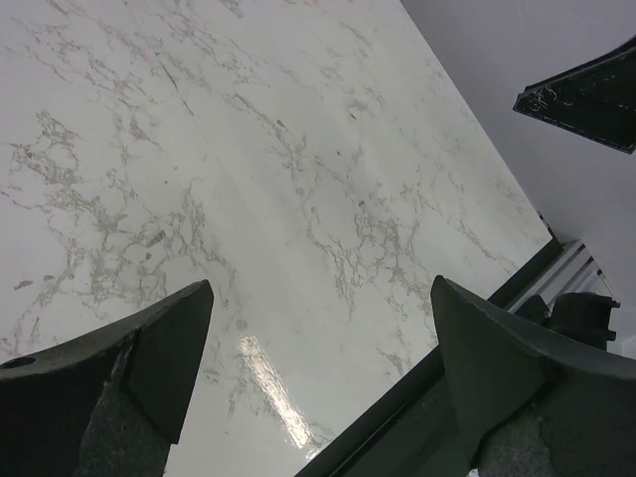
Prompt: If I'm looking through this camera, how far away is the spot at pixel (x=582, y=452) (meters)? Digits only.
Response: 0.065

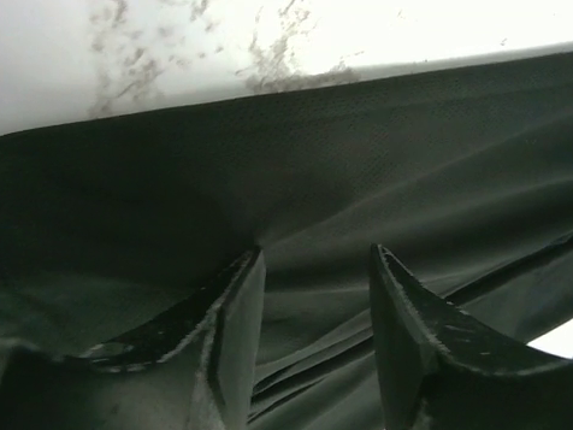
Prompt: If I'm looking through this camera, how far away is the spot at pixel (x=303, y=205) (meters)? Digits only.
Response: 0.147

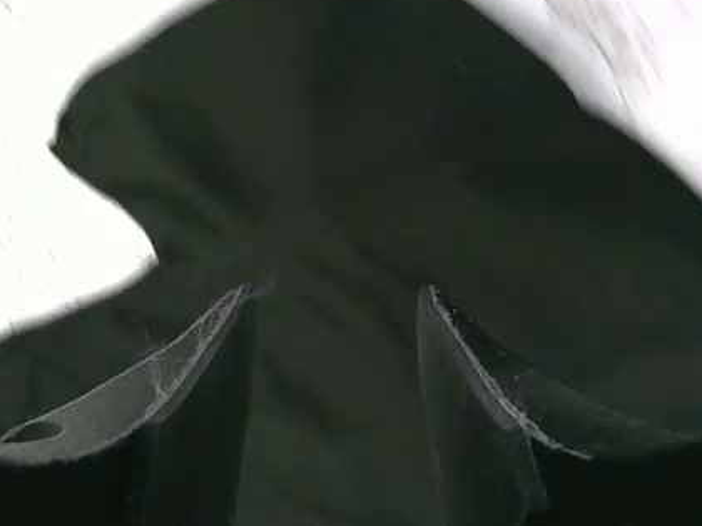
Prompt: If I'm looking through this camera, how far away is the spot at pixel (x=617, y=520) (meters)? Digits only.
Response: 0.051

